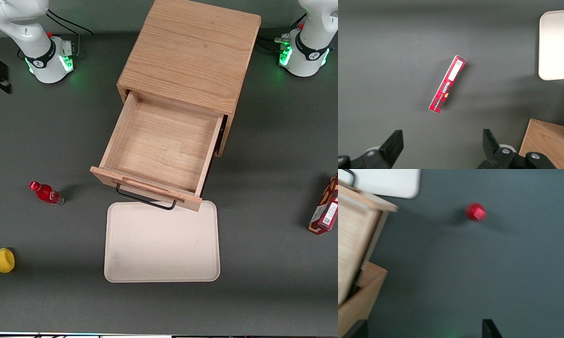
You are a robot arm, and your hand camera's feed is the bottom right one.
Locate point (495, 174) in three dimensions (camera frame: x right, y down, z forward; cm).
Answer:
(14.2, -25.4, 63.7)

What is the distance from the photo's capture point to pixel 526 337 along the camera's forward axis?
2.562 feet

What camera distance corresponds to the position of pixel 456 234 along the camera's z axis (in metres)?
0.683

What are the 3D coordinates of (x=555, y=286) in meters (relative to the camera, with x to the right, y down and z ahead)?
(0.377, 0.120, 0.730)

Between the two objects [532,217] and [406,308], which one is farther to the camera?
[406,308]

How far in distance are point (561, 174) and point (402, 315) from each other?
2.425ft

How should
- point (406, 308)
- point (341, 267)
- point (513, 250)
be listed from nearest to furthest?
point (341, 267) → point (513, 250) → point (406, 308)

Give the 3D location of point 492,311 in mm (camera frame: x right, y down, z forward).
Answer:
(156, 223, 754)

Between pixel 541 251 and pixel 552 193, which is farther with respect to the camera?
pixel 541 251

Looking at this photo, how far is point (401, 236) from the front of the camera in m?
0.682

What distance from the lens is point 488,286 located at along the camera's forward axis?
73.0 cm

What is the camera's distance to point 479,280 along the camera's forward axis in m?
0.725

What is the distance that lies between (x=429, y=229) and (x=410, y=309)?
0.323 metres

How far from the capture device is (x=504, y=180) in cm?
64.2

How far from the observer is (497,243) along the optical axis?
0.692 m

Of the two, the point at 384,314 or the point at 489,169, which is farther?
the point at 384,314

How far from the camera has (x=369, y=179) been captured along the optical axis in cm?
63.6

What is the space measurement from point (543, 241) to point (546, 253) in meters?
0.045

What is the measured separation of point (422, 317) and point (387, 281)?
0.197 m

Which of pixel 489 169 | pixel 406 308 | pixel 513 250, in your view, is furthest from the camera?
pixel 406 308

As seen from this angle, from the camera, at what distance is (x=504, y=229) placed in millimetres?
680

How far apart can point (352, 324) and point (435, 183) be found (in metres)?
0.496

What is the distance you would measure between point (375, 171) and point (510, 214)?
1.553 feet
